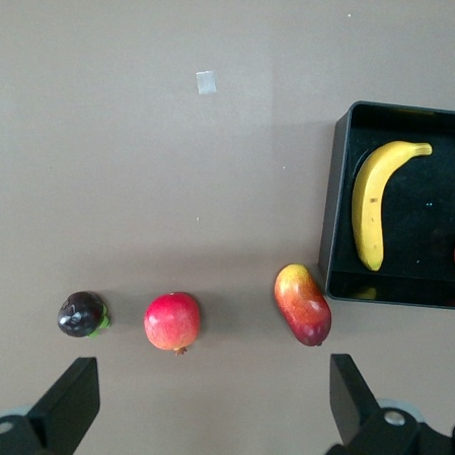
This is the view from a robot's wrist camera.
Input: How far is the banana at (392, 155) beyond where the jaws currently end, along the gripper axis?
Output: 368mm
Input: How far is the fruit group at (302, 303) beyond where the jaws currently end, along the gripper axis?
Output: 360mm
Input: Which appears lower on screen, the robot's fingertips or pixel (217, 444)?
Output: pixel (217, 444)
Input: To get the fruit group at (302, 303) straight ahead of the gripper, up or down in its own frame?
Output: down
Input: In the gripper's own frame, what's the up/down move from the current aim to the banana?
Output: up 111mm
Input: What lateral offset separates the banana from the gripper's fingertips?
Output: right 211mm
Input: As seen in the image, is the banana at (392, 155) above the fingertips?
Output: yes
